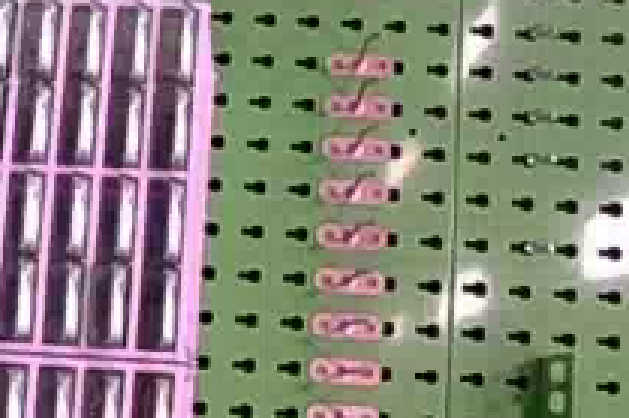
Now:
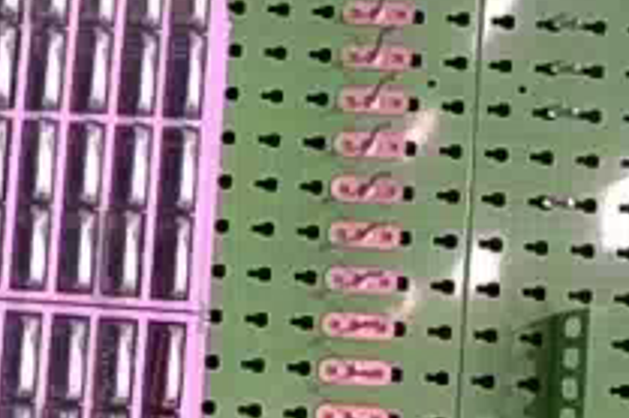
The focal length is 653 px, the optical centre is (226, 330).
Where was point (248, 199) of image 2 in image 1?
[234, 246]
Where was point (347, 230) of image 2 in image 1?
[333, 275]
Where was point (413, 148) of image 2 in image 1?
[397, 196]
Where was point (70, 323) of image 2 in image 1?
[57, 374]
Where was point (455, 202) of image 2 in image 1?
[439, 248]
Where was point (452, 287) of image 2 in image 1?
[438, 331]
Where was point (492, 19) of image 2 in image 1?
[470, 70]
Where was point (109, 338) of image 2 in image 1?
[96, 389]
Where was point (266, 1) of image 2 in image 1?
[250, 53]
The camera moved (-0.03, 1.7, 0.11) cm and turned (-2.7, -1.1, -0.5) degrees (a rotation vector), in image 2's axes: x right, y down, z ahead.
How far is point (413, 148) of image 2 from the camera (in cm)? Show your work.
Match in image 1: (397, 196)
Lens distortion: small
Corrected for the turn = (397, 196) rotated by (2.7, 1.1, 0.5) degrees = (414, 164)
Parallax in y = 164 - 148 = 16 px
Pixels from centre = 164 - 330 = -166 px
Depth = (focal length · move down - pixels from centre · move ahead) / parallax = (653 · 1.7 - (-166) · 0.11) / 16 = (1110.1 - (-18.26)) / 16 = 1128.36 / 16 = 70.5 cm
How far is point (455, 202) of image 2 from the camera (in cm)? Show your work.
Match in image 1: (439, 248)
Lens distortion: small
Corrected for the turn = (439, 248) rotated by (2.7, 1.1, 0.5) degrees = (455, 218)
Parallax in y = 218 - 202 = 16 px
Pixels from centre = 218 - 330 = -112 px
Depth = (focal length · move down - pixels from centre · move ahead) / parallax = (653 · 1.7 - (-112) · 0.11) / 16 = (1110.1 - (-12.32)) / 16 = 1122.42 / 16 = 70.2 cm
